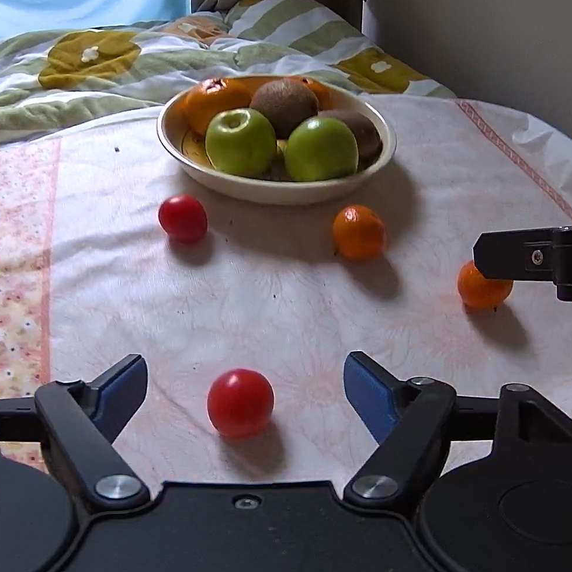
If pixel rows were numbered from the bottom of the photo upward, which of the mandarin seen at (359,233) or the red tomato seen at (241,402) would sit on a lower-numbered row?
the red tomato

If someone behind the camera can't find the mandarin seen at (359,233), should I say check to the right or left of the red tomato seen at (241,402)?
right

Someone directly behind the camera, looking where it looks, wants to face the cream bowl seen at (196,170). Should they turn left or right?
left

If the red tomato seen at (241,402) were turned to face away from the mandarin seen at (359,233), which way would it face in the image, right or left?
left

